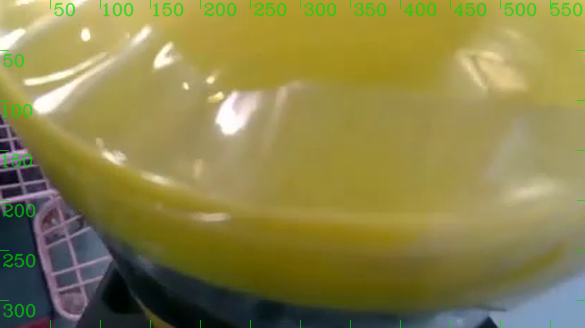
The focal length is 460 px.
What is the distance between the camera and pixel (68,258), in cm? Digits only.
97.8
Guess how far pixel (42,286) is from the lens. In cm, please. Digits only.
90.7
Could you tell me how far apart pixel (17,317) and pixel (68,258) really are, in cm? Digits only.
15.9
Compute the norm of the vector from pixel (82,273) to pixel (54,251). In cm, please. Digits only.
8.5
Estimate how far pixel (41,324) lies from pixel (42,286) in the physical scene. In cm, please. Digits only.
7.8
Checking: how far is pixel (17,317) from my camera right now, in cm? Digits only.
87.1
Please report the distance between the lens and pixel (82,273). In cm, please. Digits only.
96.0
